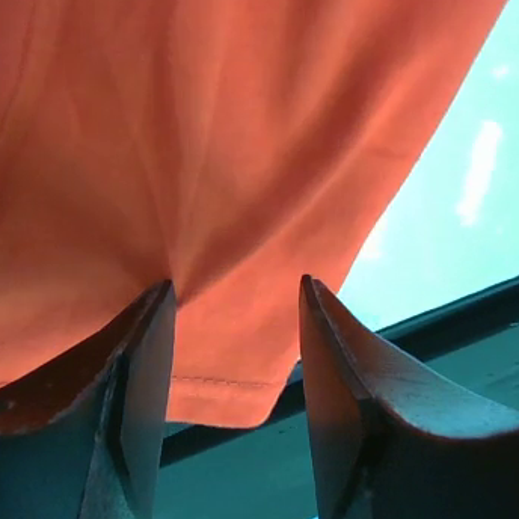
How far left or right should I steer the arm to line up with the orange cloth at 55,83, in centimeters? Left by 3.5 cm.
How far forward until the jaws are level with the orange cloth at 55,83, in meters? 0.015 m.
